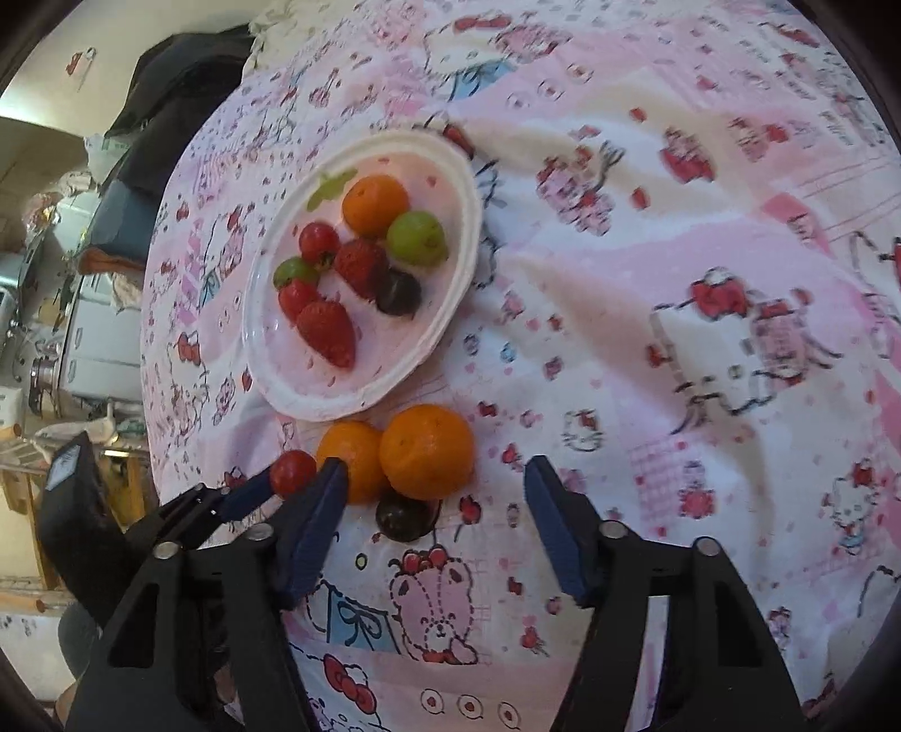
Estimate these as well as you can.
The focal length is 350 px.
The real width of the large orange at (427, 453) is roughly 4.2 centimetres.
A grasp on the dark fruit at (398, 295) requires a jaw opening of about 2.4 centimetres.
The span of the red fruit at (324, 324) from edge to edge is 2.8 centimetres.
